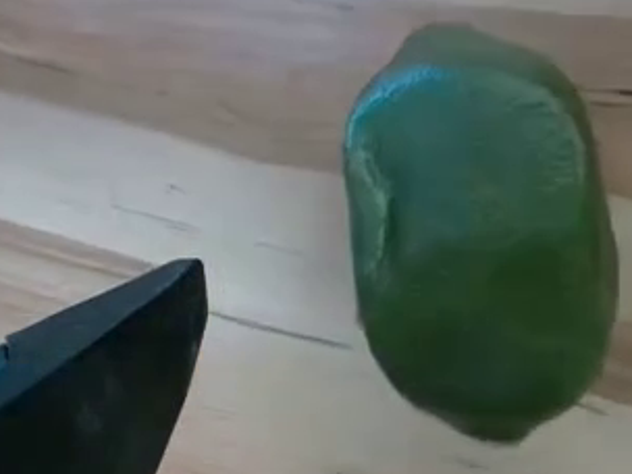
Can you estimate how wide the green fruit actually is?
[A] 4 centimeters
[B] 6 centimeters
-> [A] 4 centimeters
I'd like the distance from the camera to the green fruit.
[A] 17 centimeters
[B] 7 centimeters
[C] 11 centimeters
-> [C] 11 centimeters
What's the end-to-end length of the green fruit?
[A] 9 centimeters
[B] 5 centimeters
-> [A] 9 centimeters
